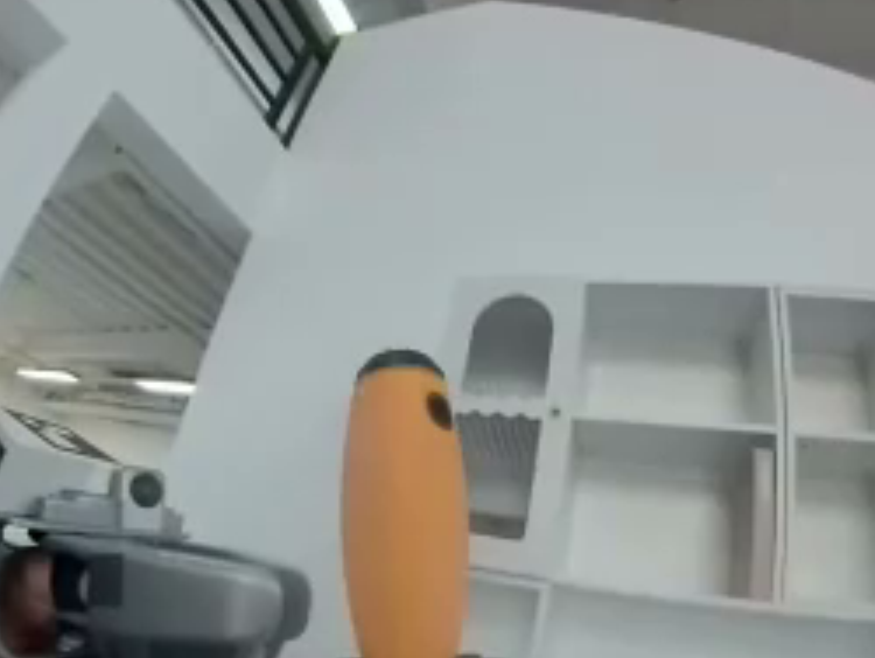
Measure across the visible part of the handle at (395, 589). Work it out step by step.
Real span: about 2.5 cm
Endpoints: (348, 589), (467, 589)
Span in pixels = 467 - 348 = 119 px
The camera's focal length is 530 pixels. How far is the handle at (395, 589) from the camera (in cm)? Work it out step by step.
Depth = focal length * real span / span in pixels = 530 * 2.5 / 119 = 11.1 cm
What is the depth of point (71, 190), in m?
2.00
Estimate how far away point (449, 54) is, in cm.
215.3
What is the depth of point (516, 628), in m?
1.16
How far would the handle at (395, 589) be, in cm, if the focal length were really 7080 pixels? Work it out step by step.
Depth = focal length * real span / span in pixels = 7080 * 2.5 / 119 = 148.7 cm
